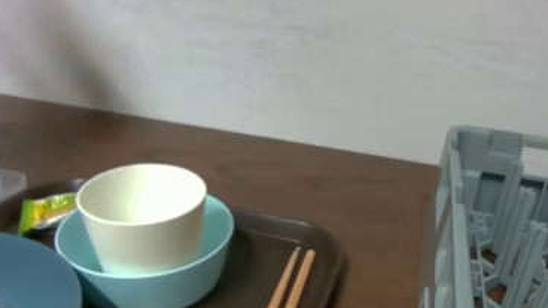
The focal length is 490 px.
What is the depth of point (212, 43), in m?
0.595
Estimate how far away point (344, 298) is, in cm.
37.4
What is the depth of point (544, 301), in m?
0.268
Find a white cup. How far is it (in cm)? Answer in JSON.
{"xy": [140, 201], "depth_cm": 32.9}
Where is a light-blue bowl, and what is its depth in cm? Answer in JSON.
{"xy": [151, 295], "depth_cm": 30.4}
